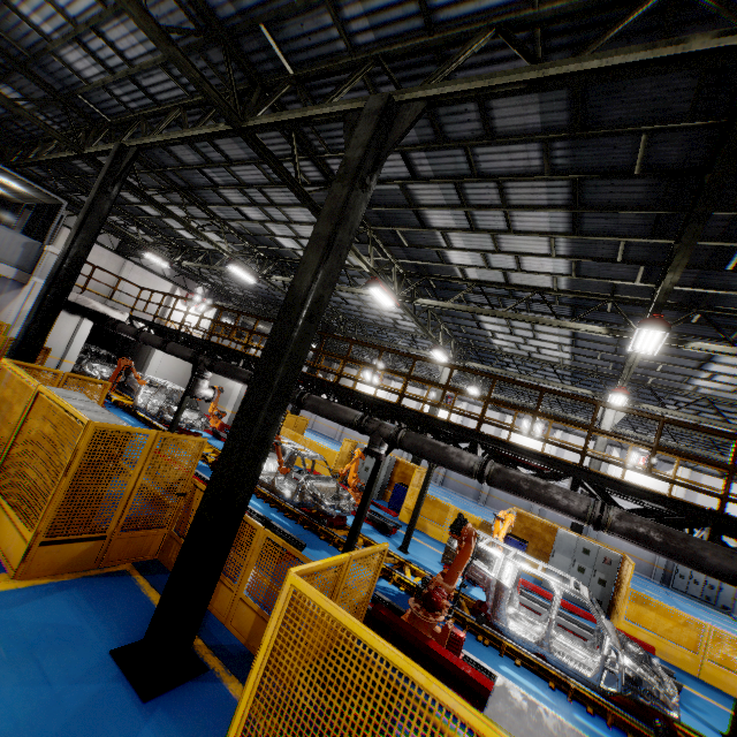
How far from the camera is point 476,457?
294 inches

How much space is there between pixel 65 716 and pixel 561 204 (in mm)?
10519

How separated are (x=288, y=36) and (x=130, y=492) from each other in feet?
26.3

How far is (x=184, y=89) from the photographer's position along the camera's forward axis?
8.40 m

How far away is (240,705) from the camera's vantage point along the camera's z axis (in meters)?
2.94

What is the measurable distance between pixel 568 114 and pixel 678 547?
6912mm

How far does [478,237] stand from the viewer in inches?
391

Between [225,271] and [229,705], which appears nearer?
[229,705]

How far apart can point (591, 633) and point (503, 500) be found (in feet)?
70.3

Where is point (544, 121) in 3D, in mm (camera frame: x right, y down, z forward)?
(2878, -4048, 6039)

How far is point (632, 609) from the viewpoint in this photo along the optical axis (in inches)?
458

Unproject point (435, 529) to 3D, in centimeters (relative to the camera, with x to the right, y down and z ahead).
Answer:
(275, 656, 1505)

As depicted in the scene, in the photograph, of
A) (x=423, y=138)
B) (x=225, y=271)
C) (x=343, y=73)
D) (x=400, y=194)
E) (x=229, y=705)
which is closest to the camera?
(x=229, y=705)

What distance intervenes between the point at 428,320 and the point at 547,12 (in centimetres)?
1221

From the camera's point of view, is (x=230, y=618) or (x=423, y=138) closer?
(x=230, y=618)

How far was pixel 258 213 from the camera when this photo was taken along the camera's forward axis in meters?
13.5

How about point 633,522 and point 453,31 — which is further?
point 633,522

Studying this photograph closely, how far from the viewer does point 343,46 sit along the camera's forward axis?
6.05m

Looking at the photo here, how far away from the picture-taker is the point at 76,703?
3.69 meters

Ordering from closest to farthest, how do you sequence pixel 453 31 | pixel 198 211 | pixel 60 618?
pixel 60 618 < pixel 453 31 < pixel 198 211

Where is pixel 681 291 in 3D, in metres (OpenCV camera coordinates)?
(7.65, -1.87, 9.02)

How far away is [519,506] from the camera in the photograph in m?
29.9

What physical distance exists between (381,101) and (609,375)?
15858mm
